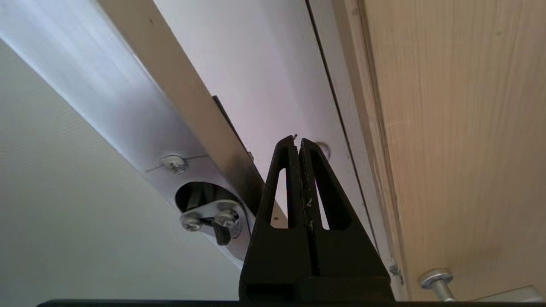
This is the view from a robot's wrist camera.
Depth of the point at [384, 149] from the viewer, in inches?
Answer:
10.6 inches.
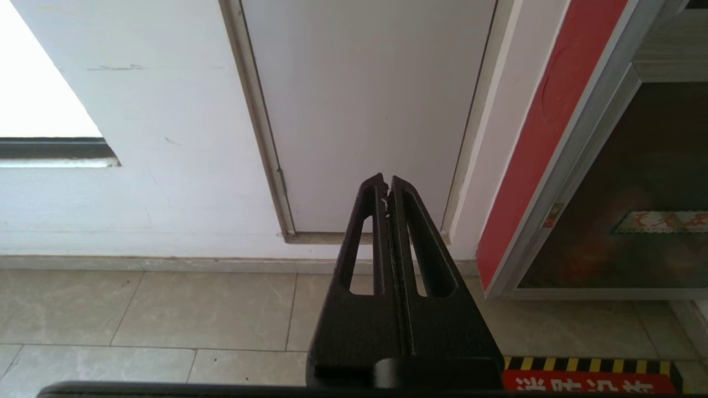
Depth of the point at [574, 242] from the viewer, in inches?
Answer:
34.3 inches.
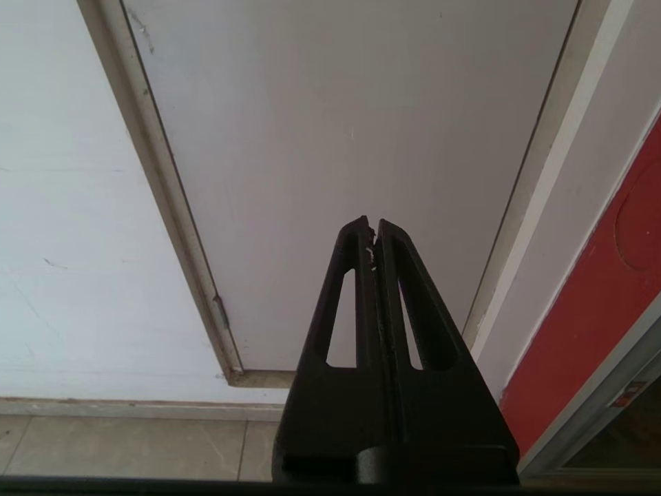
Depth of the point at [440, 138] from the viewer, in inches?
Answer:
23.3 inches.
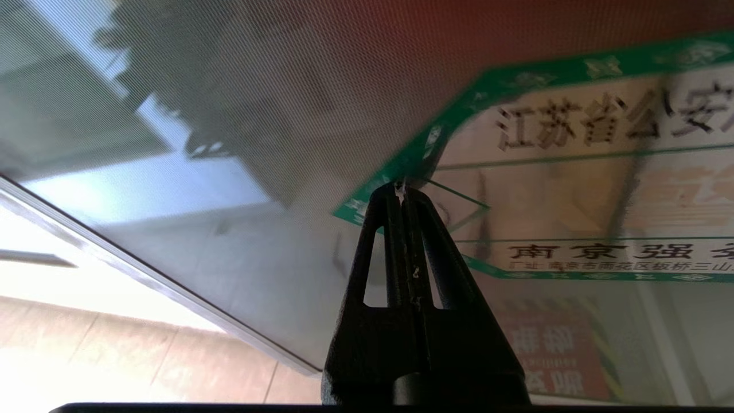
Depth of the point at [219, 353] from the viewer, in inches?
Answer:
60.8 inches.
